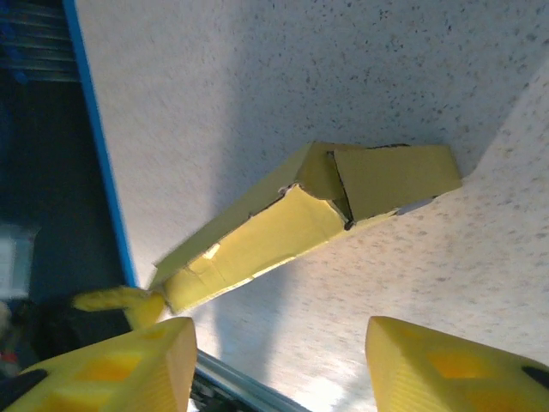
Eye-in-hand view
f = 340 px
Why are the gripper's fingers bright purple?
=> The gripper's fingers are actually yellow, not purple.
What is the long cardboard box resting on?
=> It is resting on a pale, speckled surface.
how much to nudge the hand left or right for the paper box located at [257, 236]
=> Left: 1.1 centimeters
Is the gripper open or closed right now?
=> It is open.
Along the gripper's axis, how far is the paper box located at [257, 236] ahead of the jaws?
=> About 7.9 centimeters
